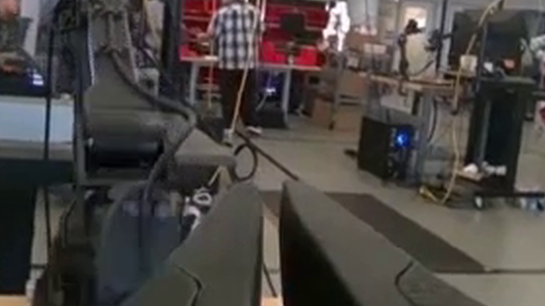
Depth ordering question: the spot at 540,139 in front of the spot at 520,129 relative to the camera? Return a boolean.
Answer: False
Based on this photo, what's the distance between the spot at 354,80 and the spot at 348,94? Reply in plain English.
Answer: 0.13 meters or so.
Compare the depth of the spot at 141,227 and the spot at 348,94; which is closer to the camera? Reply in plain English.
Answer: The spot at 141,227 is closer.
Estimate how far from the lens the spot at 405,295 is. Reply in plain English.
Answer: It's roughly 0.07 meters from the lens.
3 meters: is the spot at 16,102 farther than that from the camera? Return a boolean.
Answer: False
